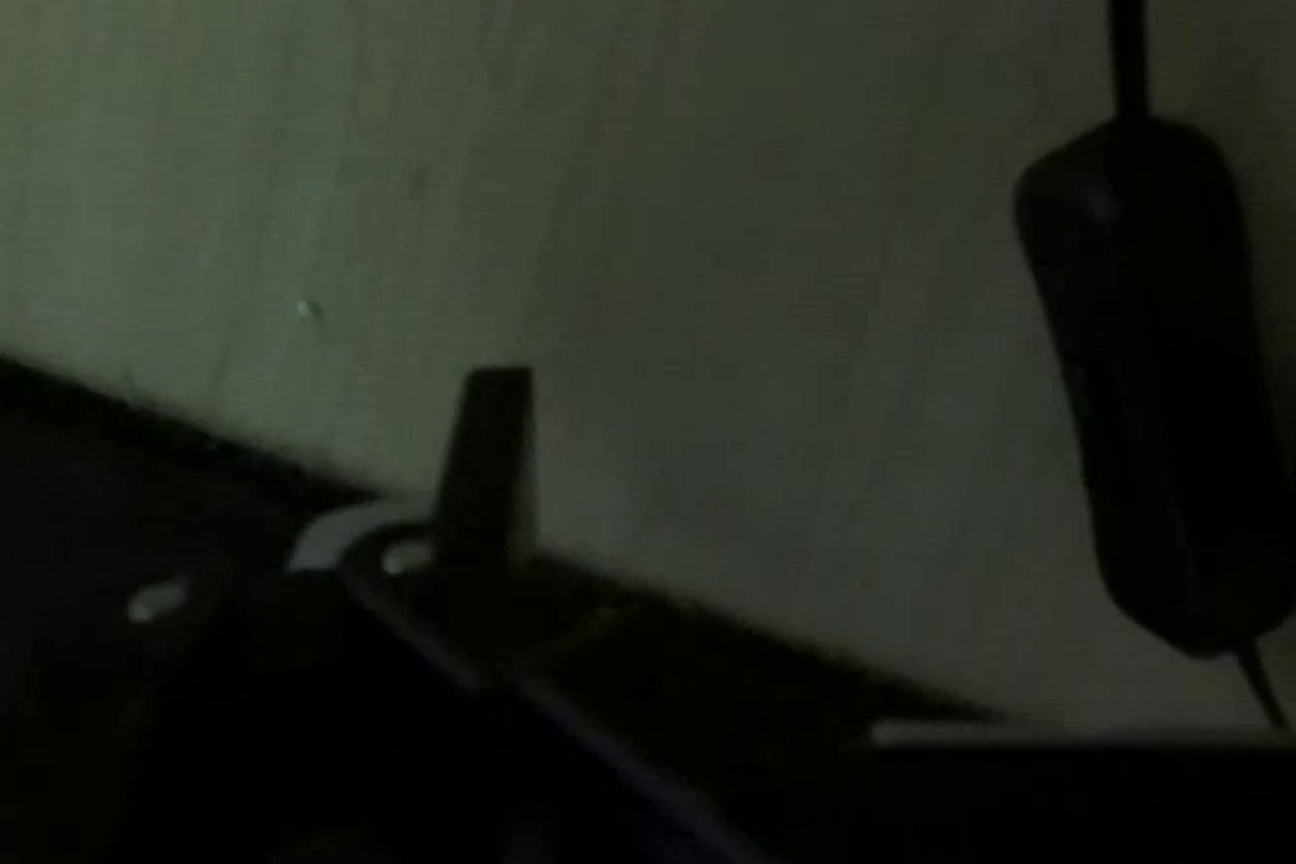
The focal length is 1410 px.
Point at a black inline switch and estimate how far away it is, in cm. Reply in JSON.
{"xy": [1129, 219], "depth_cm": 14.3}
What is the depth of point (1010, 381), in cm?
16.4
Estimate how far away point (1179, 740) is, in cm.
9.8
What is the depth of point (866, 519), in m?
0.17
